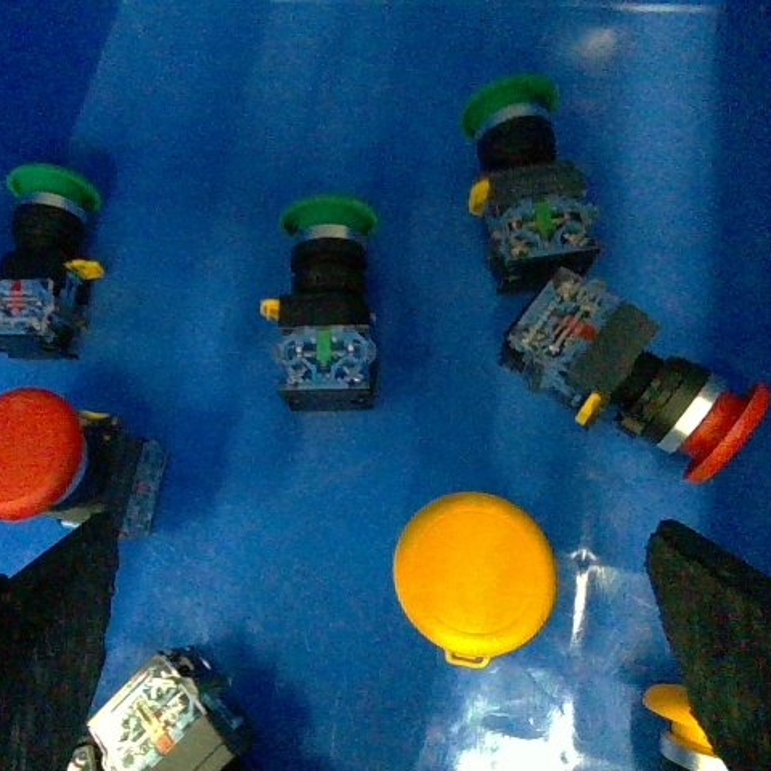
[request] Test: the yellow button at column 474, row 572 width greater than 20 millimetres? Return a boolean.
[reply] true
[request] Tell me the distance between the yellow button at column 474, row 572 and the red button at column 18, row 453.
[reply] Roughly 122 millimetres in a straight line.
